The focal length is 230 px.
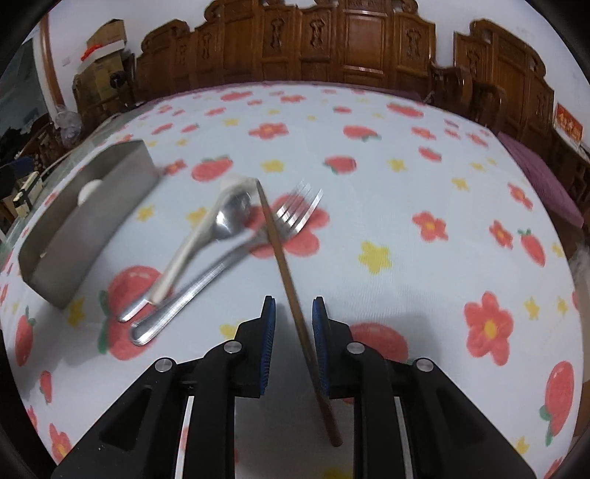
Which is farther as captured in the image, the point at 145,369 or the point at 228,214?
the point at 228,214

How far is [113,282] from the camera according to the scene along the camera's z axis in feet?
0.488

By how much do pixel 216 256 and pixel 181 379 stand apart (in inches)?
4.25

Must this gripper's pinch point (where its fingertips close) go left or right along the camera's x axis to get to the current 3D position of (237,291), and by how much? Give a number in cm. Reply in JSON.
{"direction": "left", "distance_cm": 3.8}

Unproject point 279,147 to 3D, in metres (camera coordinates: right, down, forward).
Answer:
(-0.017, -0.120, 0.251)

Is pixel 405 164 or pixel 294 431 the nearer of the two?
pixel 294 431

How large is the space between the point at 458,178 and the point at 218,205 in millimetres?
264

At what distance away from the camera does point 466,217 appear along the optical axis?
0.172 metres

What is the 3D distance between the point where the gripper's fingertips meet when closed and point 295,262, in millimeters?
36

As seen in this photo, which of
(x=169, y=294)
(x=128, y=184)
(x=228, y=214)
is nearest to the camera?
(x=169, y=294)

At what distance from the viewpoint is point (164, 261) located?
0.524 ft

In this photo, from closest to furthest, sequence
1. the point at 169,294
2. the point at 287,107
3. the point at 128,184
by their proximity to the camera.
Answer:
the point at 169,294, the point at 128,184, the point at 287,107

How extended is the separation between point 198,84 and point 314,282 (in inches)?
62.22

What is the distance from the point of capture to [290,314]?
0.131 meters

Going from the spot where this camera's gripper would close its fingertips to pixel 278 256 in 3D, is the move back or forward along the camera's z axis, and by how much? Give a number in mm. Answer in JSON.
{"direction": "forward", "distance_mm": 27}

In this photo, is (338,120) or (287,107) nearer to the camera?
(338,120)

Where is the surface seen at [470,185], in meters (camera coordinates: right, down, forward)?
(0.210, -0.075, 0.202)

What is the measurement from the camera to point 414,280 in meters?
0.139

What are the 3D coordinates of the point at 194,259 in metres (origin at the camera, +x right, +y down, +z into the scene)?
(-0.075, 0.008, 0.159)

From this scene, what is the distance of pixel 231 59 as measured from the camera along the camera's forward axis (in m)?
0.949

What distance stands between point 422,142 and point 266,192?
0.785ft

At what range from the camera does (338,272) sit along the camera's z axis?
14.7cm

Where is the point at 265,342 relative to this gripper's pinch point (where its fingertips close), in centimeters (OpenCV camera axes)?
(-1.2, 0.0, -4.6)

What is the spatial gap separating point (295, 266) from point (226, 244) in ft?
0.184

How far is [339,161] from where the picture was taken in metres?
0.226

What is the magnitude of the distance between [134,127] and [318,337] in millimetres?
668

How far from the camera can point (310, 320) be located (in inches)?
5.06
